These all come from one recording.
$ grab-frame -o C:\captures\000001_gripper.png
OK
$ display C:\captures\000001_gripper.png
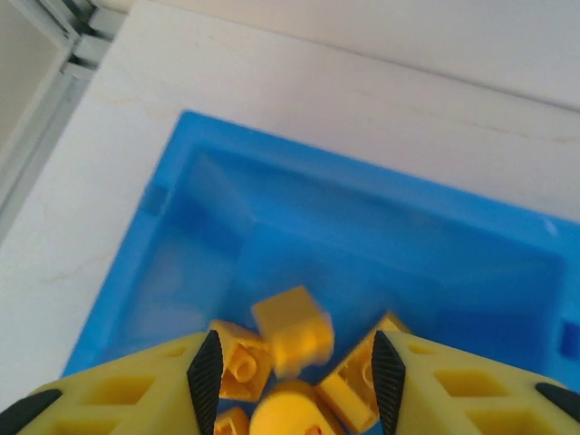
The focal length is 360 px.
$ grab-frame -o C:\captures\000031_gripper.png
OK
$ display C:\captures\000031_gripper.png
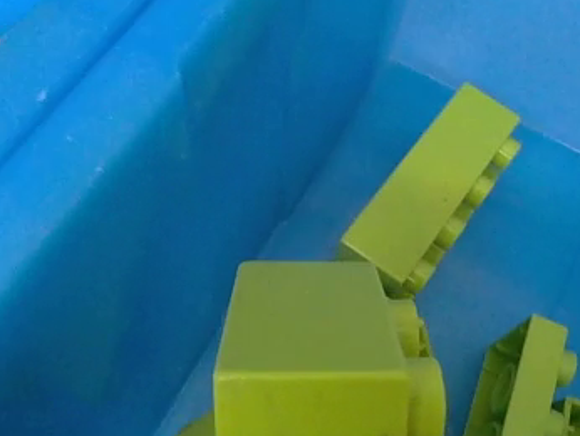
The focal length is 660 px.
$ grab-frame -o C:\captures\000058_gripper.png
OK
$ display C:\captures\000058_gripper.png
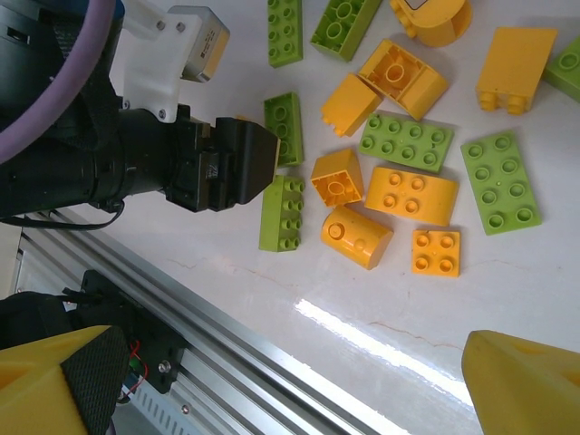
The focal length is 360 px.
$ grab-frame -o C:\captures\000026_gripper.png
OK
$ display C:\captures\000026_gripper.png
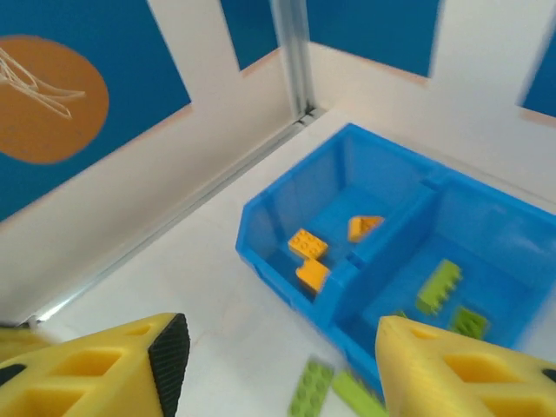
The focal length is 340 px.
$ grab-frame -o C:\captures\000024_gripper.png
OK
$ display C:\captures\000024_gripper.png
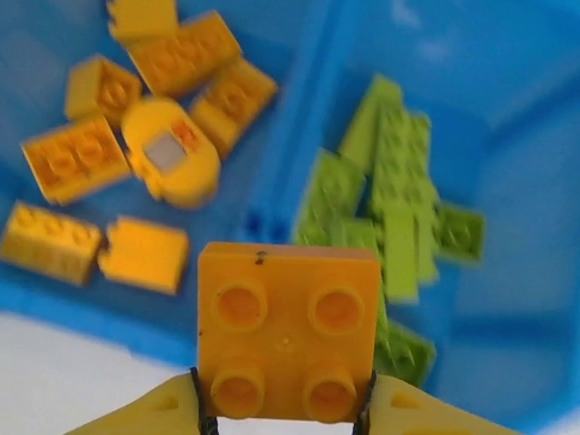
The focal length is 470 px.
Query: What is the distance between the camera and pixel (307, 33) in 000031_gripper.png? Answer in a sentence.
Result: Pixel (307, 33) in 000031_gripper.png sits about 5.2 in away.
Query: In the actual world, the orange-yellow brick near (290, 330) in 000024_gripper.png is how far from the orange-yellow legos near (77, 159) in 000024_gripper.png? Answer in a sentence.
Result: My estimate is 8.7 in.
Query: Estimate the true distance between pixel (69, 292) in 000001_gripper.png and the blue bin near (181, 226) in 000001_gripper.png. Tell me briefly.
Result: Roughly 5.9 in in a straight line.
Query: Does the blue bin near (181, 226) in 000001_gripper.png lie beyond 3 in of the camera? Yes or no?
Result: Yes.
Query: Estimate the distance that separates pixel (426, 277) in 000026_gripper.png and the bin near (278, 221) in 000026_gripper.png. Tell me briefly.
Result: approx 8.2 in
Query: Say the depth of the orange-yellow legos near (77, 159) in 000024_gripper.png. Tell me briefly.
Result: 10.3 in, roughly.
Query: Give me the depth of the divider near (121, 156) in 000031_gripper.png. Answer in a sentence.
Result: It's 3.3 in away.
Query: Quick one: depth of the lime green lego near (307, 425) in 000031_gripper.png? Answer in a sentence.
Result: The depth is 2.6 in.
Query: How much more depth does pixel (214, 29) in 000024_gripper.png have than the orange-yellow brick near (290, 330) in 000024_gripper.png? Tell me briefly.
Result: Estimated 8.7 in.
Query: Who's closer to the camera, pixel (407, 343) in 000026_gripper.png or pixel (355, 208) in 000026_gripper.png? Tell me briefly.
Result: Pixel (407, 343) in 000026_gripper.png, by the look of it.
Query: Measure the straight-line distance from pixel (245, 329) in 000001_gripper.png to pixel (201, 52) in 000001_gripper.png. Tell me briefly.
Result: About 8.2 in.
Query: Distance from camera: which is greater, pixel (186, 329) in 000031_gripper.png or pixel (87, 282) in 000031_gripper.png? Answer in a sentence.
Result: Pixel (186, 329) in 000031_gripper.png lies farther out.
